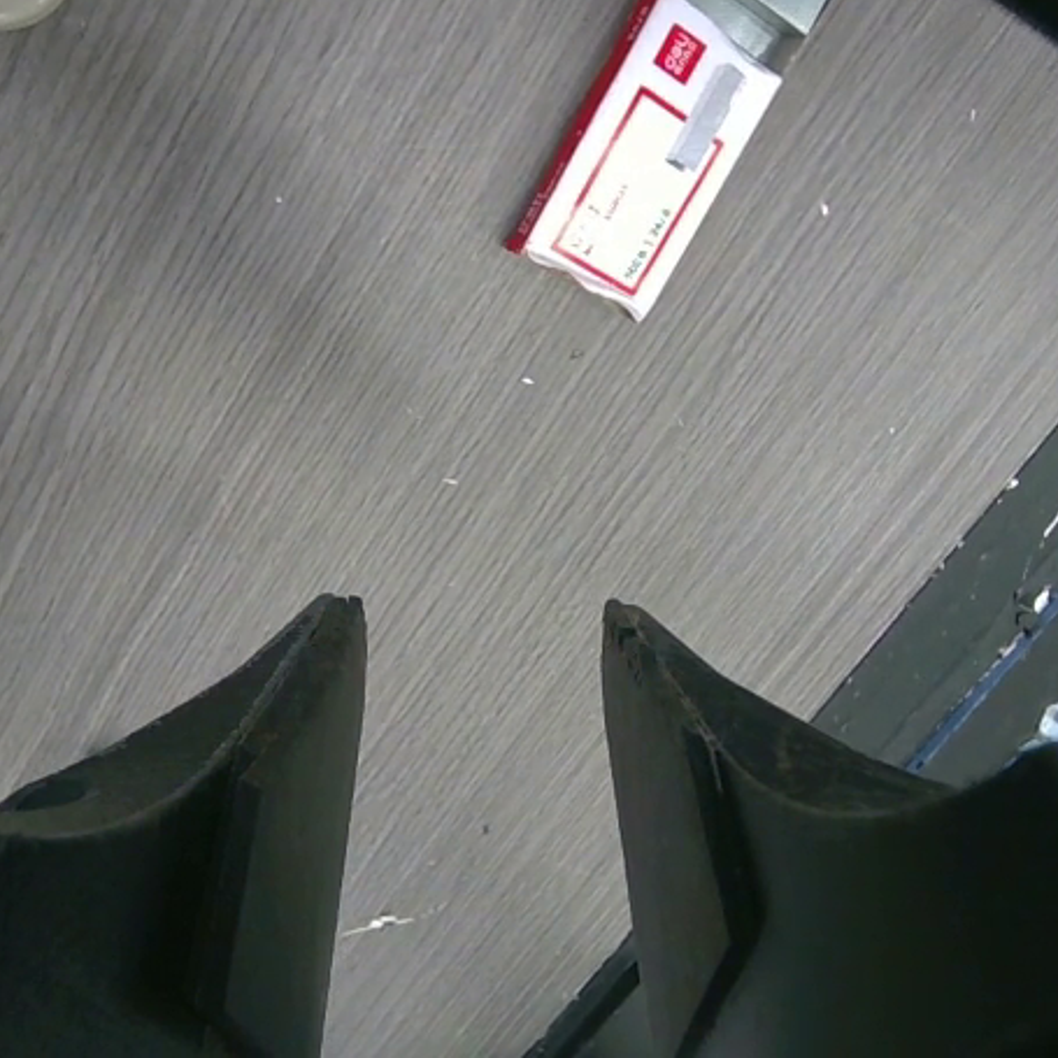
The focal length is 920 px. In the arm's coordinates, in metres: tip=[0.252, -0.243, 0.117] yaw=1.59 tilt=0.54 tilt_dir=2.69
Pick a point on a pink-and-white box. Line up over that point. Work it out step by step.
Pink-and-white box: at (670, 115)
Spot straight below the gripper: (380, 426)
Gap right in the picture ~ 0.070 m
Gap up in the picture ~ 0.076 m
Picture right, in the arm's axes = (cos(yaw), sin(yaw)) = (cos(1.59), sin(1.59)) = (-0.019, 1.000)
Picture up, in the arm's axes = (-sin(yaw), cos(yaw)) = (-1.000, -0.019)
Move = gap right * picture right + gap up * picture up = 0.070 * (-0.019, 1.000) + 0.076 * (-1.000, -0.019) = (-0.077, 0.069) m
Goal = tip + move = (0.252, -0.243) + (-0.077, 0.069) = (0.175, -0.174) m
Length of the move = sqrt((-0.077)**2 + 0.069**2) = 0.103 m
Lined up before the move (within 0.02 m)? 0.103 >= 0.02, so no
